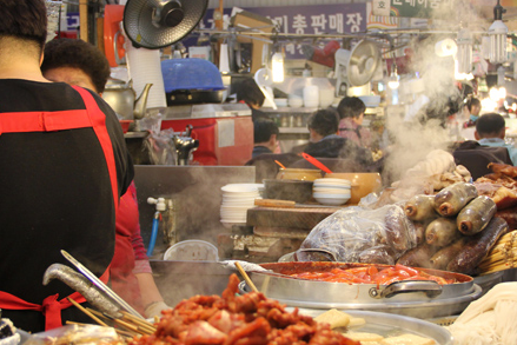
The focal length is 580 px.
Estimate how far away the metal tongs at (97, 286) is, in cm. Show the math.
Endpoints: (60, 252), (142, 317)
True span ≈ 23.2 cm
Span in pixels = √((142 - 60)² + (317 - 252)²) = 105 px
Distance from the camera = focal length · true span / span in pixels = 580 · 23.2 / 105 = 128.2 cm
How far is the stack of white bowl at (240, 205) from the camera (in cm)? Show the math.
Endpoints: (242, 183), (242, 224)
True span ≈ 28.7 cm
Span in pixels = 224 - 183 = 41 px
Distance from the camera = focal length · true span / span in pixels = 580 · 28.7 / 41 = 406.0 cm
